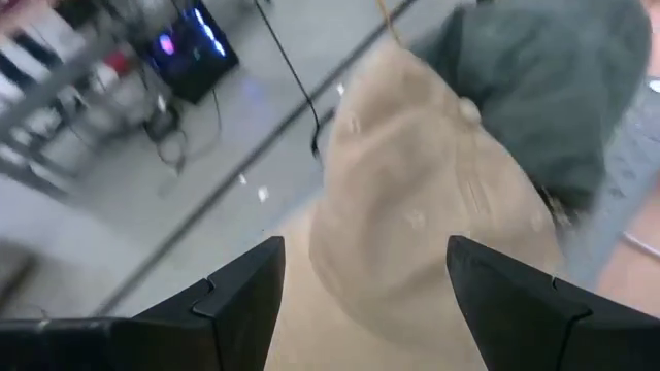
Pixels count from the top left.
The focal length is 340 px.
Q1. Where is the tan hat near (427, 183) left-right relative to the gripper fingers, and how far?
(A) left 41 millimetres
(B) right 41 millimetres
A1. (B)

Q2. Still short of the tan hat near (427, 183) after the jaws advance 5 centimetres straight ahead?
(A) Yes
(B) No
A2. (A)

